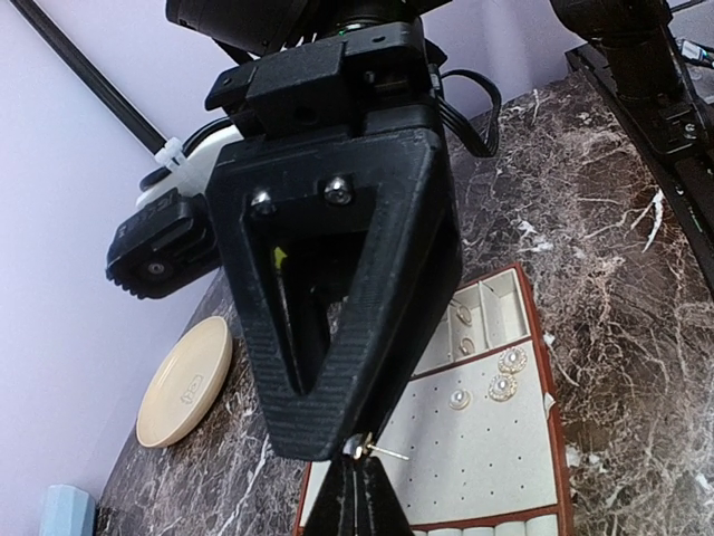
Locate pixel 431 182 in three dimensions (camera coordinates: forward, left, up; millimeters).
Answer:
(83, -19, 20)

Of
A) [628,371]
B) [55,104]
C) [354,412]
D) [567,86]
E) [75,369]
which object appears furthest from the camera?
[55,104]

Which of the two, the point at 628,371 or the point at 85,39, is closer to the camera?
the point at 628,371

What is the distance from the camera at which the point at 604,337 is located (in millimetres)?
176

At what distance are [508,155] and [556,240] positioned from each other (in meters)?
0.144

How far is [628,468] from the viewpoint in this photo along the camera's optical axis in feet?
0.406

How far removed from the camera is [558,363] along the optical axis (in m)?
0.187

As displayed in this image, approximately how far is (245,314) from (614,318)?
0.640ft

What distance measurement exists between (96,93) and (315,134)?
824 mm

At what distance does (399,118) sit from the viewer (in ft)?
0.295

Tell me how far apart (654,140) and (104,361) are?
76.7 centimetres

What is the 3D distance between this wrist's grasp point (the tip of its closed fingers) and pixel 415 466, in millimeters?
104

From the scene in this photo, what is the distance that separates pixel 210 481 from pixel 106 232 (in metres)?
0.513

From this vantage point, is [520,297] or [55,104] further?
[55,104]

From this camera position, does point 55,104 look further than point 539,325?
Yes

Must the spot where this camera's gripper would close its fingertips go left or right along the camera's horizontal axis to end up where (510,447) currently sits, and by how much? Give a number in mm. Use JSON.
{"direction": "right", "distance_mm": 72}

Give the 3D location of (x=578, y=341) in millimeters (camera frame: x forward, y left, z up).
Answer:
(186, -130, -40)

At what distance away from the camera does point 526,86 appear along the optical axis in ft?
1.501

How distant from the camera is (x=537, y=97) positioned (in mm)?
390

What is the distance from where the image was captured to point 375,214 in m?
0.085

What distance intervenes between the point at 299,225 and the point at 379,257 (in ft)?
0.096

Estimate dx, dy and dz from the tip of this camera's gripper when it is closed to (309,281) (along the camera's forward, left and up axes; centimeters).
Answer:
(3.6, 1.5, 5.0)

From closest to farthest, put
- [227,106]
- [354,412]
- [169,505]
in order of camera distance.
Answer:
[354,412]
[227,106]
[169,505]

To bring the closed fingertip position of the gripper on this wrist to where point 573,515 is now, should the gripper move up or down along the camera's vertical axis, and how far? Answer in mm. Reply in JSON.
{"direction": "down", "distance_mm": 56}

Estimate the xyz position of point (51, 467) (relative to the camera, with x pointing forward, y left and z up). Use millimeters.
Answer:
(414, 458, -305)

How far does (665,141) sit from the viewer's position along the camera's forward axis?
206 mm

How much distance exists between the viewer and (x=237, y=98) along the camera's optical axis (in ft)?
0.323
